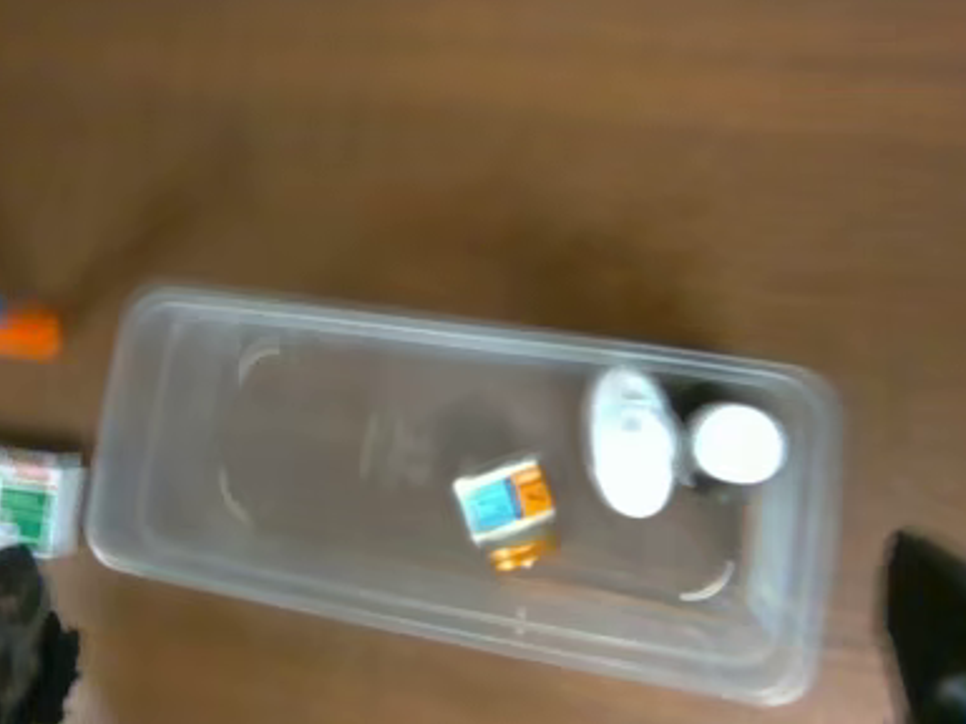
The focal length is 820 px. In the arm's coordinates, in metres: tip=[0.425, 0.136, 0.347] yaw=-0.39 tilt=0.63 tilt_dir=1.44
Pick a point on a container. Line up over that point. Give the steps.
Container: at (303, 416)
Where the gripper would land: (558, 474)
Error right in the image ≈ -0.145 m
Error up in the image ≈ 0.030 m
Image right, in the arm's axes = (cos(yaw), sin(yaw)) = (cos(-0.39), sin(-0.39)) = (0.925, -0.380)
Image up, in the arm's axes = (-sin(yaw), cos(yaw)) = (0.380, 0.925)
Move = error right × image right + error up × image up = -0.145 × (0.925, -0.380) + 0.030 × (0.380, 0.925) = (-0.123, 0.083) m
Target = tip + move = (0.425, 0.136) + (-0.123, 0.083) = (0.302, 0.219) m
Distance to move = √((-0.123)² + 0.083²) = 0.148 m
Lined up before moving (within 0.02 m)? 0.148 ≥ 0.02, so no
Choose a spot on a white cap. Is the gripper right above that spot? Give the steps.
White cap: at (738, 441)
Where the gripper would land: (558, 474)
Error right in the image ≈ 0.074 m
Error up in the image ≈ 0.017 m
Image right, in the arm's axes = (cos(yaw), sin(yaw)) = (cos(-0.39), sin(-0.39)) = (0.925, -0.380)
Image up, in the arm's axes = (-sin(yaw), cos(yaw)) = (0.380, 0.925)
Move = error right × image right + error up × image up = 0.074 × (0.925, -0.380) + 0.017 × (0.380, 0.925) = (0.075, -0.012) m
Target = tip + move = (0.425, 0.136) + (0.075, -0.012) = (0.500, 0.124) m
Distance to move = √(0.075² + (-0.012)²) = 0.076 m
Lined up (within 0.02 m)? 0.076 ≥ 0.02, so no
